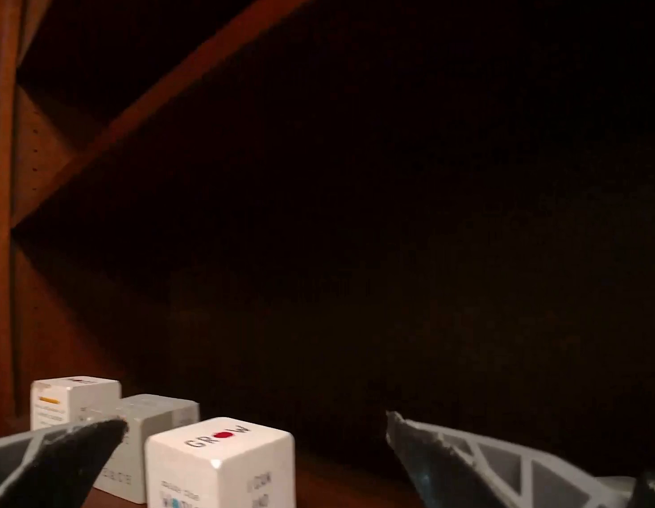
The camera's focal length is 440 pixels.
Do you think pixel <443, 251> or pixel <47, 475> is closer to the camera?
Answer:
pixel <47, 475>
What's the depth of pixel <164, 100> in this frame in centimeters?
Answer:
24.4
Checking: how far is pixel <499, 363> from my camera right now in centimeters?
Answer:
38.9
